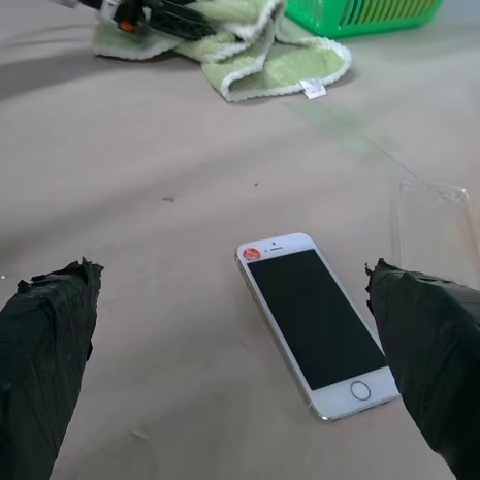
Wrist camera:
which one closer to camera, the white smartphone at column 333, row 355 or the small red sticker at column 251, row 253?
The white smartphone.
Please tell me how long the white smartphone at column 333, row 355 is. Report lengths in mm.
~113mm.
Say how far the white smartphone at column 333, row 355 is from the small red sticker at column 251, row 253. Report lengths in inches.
~3.0in.
